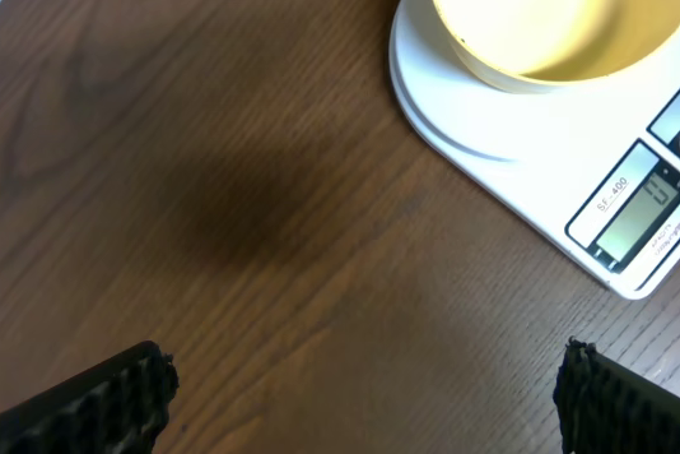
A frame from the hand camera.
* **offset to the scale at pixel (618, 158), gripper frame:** 14 centimeters to the right / 0 centimeters up / 16 centimeters forward.
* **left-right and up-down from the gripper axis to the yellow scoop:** 9 centimeters to the right / 6 centimeters up.
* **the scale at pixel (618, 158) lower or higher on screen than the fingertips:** Higher.
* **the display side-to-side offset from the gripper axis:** 16 centimeters to the right.
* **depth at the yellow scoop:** 22 centimeters.
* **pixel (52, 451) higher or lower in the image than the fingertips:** Lower.
